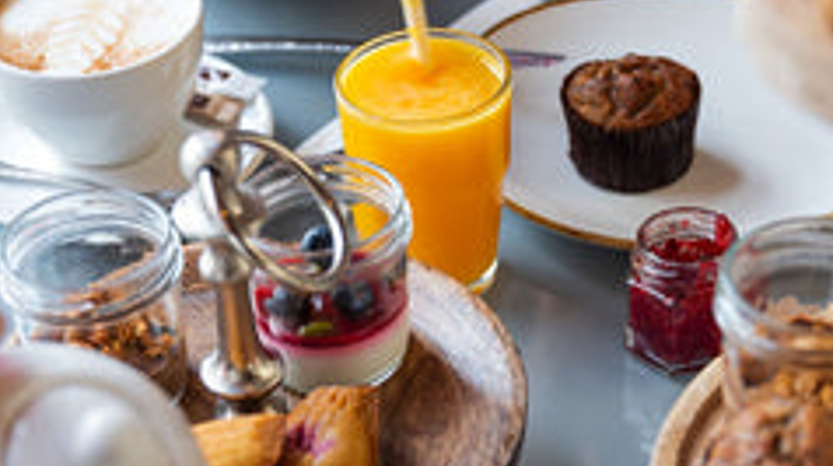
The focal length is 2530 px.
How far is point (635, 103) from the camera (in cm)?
109.0
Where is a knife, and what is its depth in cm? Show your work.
Pixel: (327, 50)
Edges: (204, 43), (561, 57)
Apparent size = √((561 − 204)² + (57 − 43)²) = 357 px
True size ≈ 17.2 cm
Depth = focal length × true size / apparent size = 2530 × 17.2 / 357 = 121.9 cm
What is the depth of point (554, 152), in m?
1.13
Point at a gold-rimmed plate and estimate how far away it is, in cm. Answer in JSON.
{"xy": [729, 127], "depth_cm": 114.3}
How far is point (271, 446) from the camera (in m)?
0.92
